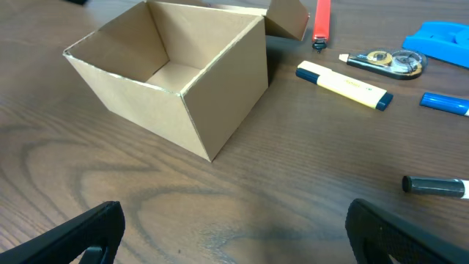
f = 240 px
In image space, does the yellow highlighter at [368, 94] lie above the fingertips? yes
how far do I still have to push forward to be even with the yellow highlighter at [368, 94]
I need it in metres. roughly 0.188 m
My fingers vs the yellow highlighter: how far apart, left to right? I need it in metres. right: 0.152 m
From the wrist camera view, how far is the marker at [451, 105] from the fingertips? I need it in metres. roughly 0.275 m
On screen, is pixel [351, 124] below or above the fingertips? above
